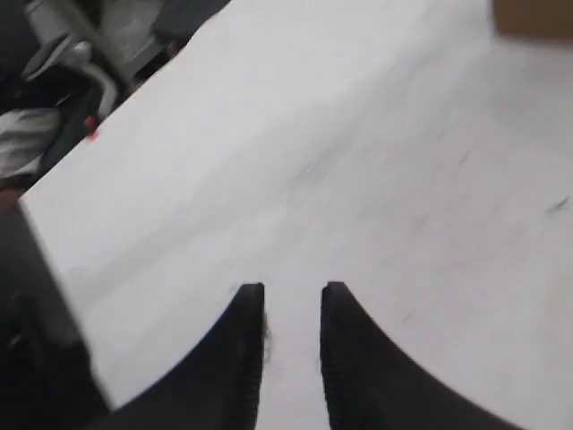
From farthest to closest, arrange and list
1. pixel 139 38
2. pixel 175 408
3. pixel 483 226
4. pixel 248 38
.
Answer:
pixel 139 38
pixel 248 38
pixel 483 226
pixel 175 408

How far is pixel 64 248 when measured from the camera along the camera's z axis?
1.656ft

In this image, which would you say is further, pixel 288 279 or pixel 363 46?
pixel 363 46

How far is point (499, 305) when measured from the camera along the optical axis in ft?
0.862

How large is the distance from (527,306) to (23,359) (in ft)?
1.419

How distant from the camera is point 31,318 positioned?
45.2 cm

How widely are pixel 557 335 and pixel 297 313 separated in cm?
16.1

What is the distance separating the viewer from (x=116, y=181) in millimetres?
543

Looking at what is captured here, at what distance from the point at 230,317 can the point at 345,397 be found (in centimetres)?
2.9

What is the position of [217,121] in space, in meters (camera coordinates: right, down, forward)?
(-0.088, -0.087, 0.522)

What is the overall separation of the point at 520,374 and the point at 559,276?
0.062 m

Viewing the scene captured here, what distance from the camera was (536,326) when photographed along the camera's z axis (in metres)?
0.248

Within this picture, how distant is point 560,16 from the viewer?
1.153ft

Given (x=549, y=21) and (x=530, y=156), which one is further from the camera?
(x=549, y=21)

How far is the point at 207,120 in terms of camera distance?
53.3 cm

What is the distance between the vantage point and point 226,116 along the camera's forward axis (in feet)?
1.703

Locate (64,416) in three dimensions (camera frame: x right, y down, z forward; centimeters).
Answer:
(-18.3, 17.8, 35.6)

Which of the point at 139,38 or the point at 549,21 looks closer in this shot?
the point at 549,21

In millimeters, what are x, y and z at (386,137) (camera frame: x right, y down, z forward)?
(83, -49, 381)

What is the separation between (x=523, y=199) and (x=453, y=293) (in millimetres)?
80

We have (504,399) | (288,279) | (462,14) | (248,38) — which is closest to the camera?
(504,399)

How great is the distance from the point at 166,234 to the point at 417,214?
9.79 inches

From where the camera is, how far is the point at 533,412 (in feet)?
0.741
